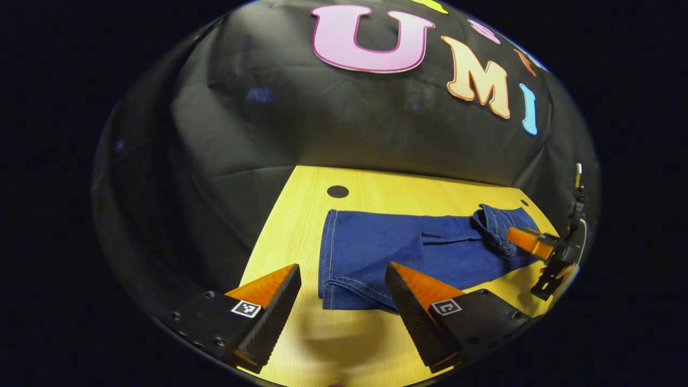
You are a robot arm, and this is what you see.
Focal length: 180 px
Prompt: Work out how far the cuffs seen at [333, 290] is from the camera's viewpoint.
Response: The cuffs seen at [333, 290] appears at a camera distance of 21.7 centimetres.

Prompt: Check: the yellow wooden table seen at [300, 215] nearer than 20 centimetres to camera?
Response: nope

Prompt: does point [457, 194] sit further than 29 centimetres away from the lens
Response: yep

